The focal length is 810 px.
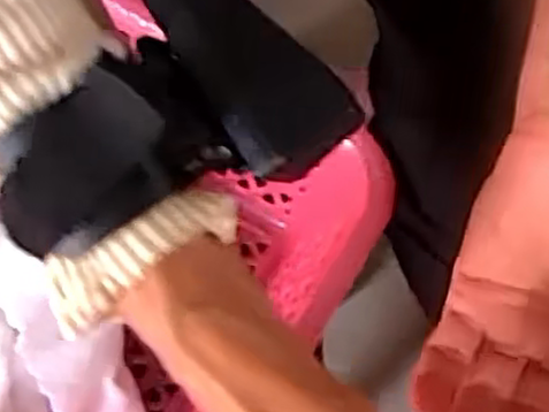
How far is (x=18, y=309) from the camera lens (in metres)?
0.333

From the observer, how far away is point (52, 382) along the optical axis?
0.346 meters

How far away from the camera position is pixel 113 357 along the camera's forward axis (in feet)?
1.187

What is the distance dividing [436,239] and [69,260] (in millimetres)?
185

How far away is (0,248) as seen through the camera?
0.340 m

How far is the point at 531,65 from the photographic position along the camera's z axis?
0.950 feet

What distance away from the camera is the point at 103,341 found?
358 millimetres

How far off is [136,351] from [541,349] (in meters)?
0.184

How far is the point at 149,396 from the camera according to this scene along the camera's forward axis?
38.0cm

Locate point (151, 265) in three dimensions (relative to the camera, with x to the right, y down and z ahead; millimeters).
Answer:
(-30, 15, 197)

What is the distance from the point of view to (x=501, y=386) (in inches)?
12.06

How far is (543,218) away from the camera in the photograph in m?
0.280

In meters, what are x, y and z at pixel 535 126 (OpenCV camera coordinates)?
(0.082, -0.025, 0.279)

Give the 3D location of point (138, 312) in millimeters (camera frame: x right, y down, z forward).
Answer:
(-34, 27, 198)
